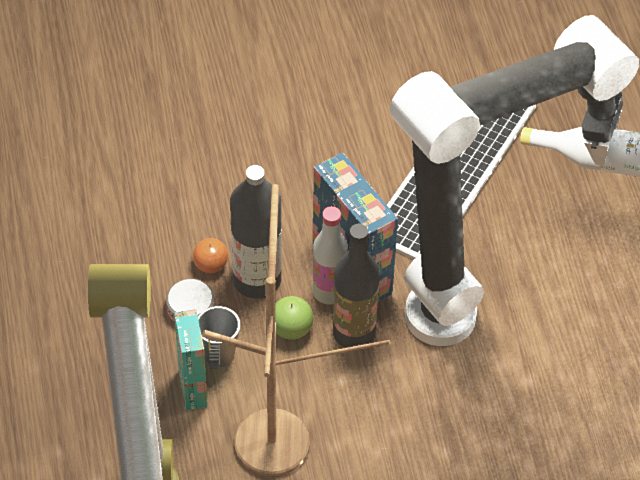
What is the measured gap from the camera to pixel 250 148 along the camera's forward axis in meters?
3.861

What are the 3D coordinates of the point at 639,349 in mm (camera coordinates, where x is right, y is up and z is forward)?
(563, -193, 3609)

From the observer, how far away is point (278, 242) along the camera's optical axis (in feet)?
11.687

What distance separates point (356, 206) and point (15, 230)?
0.667 m

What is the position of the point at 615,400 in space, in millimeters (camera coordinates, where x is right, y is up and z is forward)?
(512, -278, 3546)

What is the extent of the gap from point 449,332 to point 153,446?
968 mm

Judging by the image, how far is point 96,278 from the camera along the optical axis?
2735 millimetres

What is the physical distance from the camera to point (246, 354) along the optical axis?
3.591 m

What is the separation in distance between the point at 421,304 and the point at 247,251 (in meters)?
0.322

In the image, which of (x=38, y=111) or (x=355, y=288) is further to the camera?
(x=38, y=111)

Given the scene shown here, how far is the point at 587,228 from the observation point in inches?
148.13

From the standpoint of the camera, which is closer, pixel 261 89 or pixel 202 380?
pixel 202 380

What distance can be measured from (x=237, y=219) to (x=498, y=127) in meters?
0.642

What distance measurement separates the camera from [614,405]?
354.0 centimetres

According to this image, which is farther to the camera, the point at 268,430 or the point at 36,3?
the point at 36,3

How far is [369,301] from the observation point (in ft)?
11.454

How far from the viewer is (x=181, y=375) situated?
3.494 m
